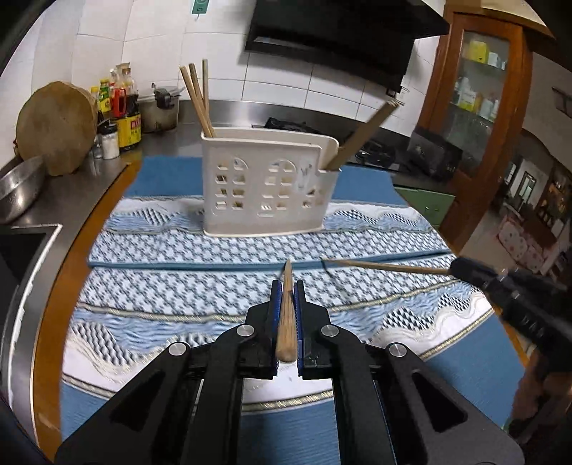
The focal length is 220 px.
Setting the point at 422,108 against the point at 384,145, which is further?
the point at 422,108

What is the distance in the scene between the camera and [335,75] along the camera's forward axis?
3.087ft

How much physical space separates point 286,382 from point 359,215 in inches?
13.14

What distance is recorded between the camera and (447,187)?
100.7 centimetres

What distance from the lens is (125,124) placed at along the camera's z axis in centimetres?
50.2

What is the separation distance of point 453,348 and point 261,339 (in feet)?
1.016

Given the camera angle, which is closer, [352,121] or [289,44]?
[289,44]

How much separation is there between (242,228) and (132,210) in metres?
0.209

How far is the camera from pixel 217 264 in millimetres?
267

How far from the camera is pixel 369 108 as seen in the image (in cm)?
110.6

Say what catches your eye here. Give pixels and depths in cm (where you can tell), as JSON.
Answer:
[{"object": "steel bowl", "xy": [18, 189]}, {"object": "dark range hood", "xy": [343, 32]}, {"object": "round wooden counter", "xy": [53, 322]}, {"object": "metal pot", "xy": [161, 111]}, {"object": "blue patterned mat", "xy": [178, 246], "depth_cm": 27.3}, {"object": "wooden glass-fronted cabinet", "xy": [475, 89]}]

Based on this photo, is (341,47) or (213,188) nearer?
(213,188)

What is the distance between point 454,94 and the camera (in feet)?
3.007

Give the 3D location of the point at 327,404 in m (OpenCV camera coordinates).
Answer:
(0.037, 0.165, 0.159)

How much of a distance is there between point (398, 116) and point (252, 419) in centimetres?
157.1

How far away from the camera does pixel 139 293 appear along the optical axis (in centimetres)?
20.9

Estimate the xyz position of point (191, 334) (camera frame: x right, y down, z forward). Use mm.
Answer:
(-99, 105, 191)

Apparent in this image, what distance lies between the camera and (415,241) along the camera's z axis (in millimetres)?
395
